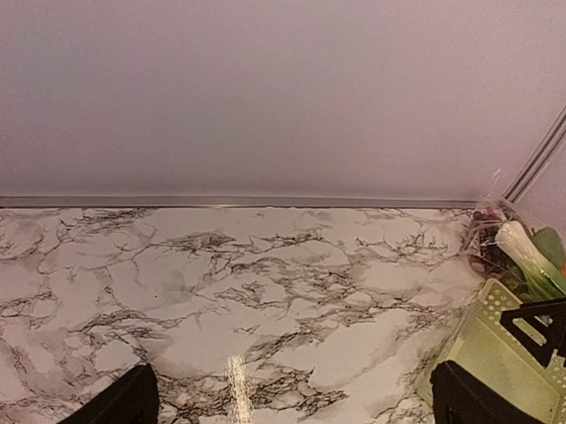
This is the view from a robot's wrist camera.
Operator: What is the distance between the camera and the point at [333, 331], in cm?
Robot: 43.3 cm
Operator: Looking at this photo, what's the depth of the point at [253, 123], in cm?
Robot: 48.5 cm
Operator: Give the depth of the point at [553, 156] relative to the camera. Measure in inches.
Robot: 23.8 in
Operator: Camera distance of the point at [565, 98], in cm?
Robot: 52.1 cm
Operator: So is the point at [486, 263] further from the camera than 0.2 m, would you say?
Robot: yes
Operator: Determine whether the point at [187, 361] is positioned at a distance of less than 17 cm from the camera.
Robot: no
